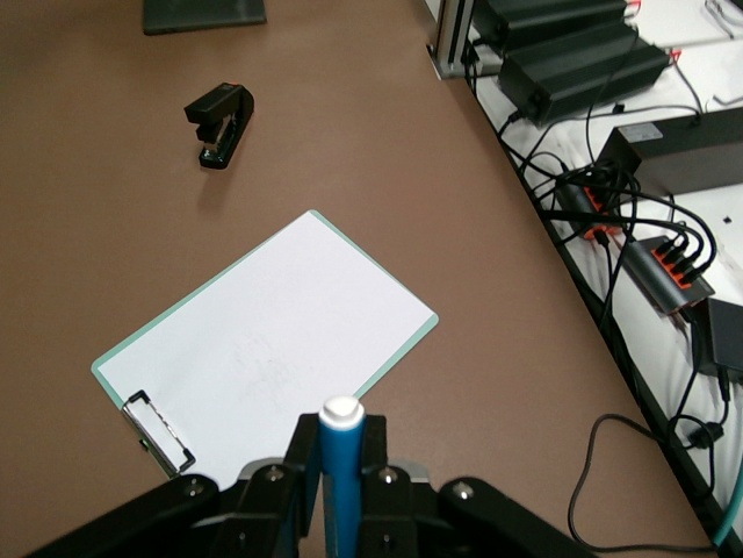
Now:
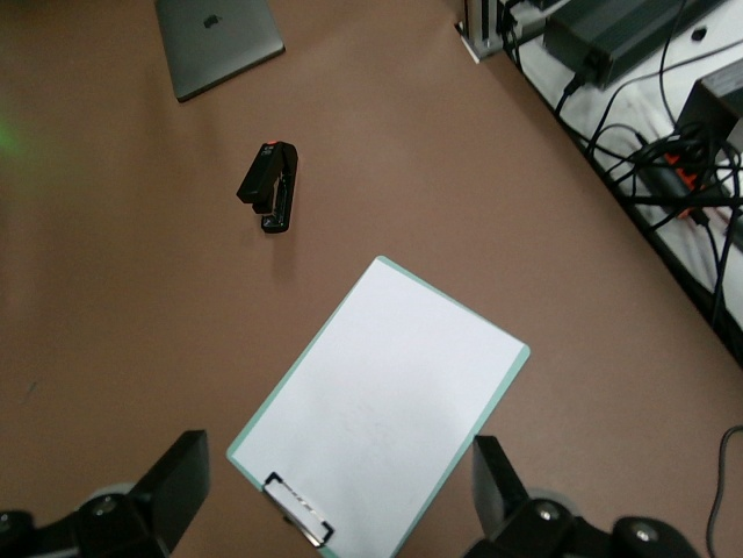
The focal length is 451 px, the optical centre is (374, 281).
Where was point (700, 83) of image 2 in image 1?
[617, 129]
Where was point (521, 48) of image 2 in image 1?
[479, 80]
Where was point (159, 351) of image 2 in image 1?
[44, 250]
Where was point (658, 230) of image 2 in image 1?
[567, 244]
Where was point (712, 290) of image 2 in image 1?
[603, 300]
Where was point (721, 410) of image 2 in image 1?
[597, 399]
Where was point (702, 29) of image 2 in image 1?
[622, 105]
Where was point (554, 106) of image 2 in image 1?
[497, 129]
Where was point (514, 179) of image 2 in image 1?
[452, 176]
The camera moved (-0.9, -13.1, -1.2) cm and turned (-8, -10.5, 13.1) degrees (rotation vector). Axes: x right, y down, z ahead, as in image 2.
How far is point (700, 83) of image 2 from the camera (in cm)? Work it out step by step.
Same point in image 1: (617, 129)
Lens distortion: small
Corrected for the turn = (617, 129) rotated by (8, 10.5, -13.1) degrees = (701, -44)
Parallax in y = -44 - 83 = -127 px
Pixels from centre = -44 - 281 = -325 px
Depth = (focal length * move down - pixels from centre * move ahead) / parallax = (451 * (-13.1) - (-325) * (-1.2)) / (-127) = (-5908.1 - 390) / (-127) = -6298.1 / (-127) = 49.6 cm
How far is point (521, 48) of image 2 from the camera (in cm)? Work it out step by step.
Same point in image 1: (479, 80)
Lens distortion: small
Corrected for the turn = (479, 80) rotated by (8, 10.5, -13.1) degrees = (519, -47)
Parallax in y = -47 - 48 = -95 px
Pixels from centre = -47 - 281 = -328 px
Depth = (focal length * move down - pixels from centre * move ahead) / parallax = (451 * (-13.1) - (-328) * (-1.2)) / (-95) = (-5908.1 - 393.6) / (-95) = -6301.7 / (-95) = 66.3 cm
